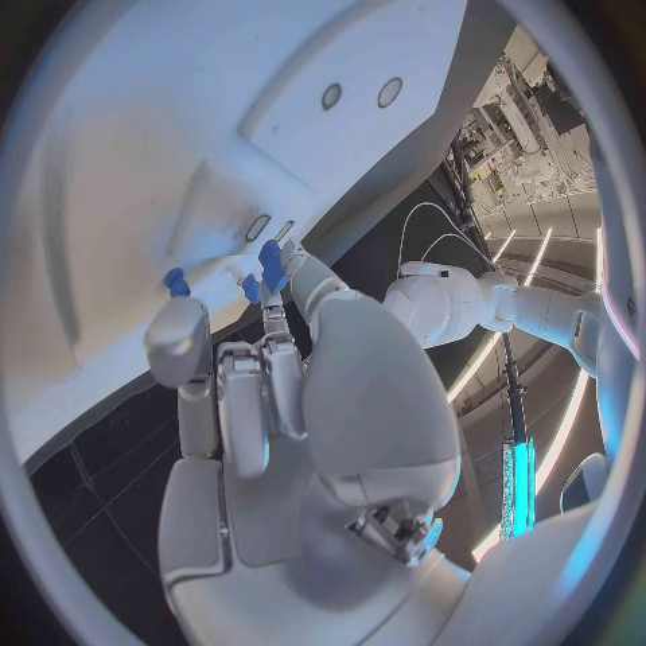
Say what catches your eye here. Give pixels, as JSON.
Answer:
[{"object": "task board", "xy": [133, 150]}]

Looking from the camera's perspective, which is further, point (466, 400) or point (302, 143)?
point (466, 400)

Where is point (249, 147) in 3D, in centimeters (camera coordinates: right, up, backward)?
(-3.2, 6.8, -6.8)

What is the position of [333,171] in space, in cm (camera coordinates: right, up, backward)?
(1.3, 9.9, -12.8)

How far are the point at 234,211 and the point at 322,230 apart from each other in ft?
0.581

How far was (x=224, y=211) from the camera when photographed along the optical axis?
3.39 inches

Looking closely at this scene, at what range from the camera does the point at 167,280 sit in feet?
0.309

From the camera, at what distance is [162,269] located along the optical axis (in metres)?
0.085

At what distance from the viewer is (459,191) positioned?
17.99 inches

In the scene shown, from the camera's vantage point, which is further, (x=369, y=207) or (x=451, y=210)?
(x=451, y=210)

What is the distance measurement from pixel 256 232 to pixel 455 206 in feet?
2.272

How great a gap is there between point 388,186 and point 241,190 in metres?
0.287

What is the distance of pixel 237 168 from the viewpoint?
0.073m

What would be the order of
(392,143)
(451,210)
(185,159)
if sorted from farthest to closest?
(451,210)
(392,143)
(185,159)

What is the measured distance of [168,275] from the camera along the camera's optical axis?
3.65 inches

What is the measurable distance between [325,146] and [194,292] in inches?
5.37

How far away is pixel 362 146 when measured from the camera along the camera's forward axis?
0.389ft

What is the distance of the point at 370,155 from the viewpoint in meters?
0.142
